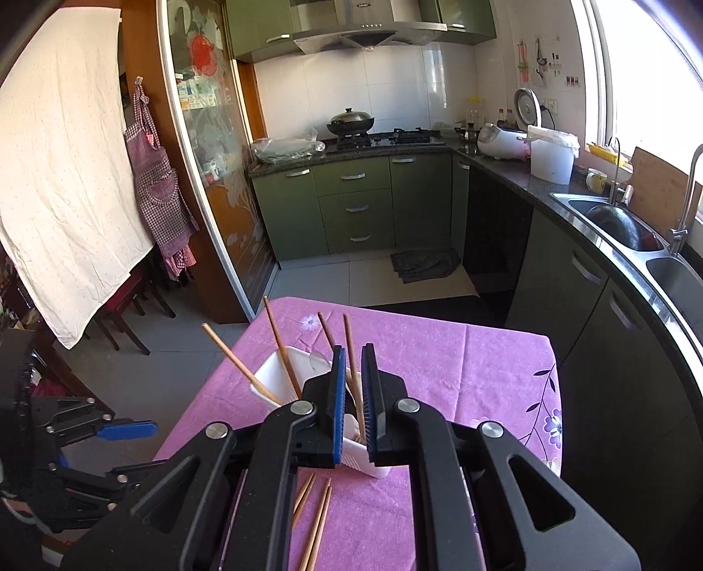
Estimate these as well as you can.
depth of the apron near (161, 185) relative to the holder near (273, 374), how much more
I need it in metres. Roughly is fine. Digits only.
0.7

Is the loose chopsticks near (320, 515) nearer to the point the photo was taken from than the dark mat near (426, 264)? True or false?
True

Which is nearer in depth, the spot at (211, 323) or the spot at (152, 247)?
spot at (152, 247)

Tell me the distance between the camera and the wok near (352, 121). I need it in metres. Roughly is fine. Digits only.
1.5

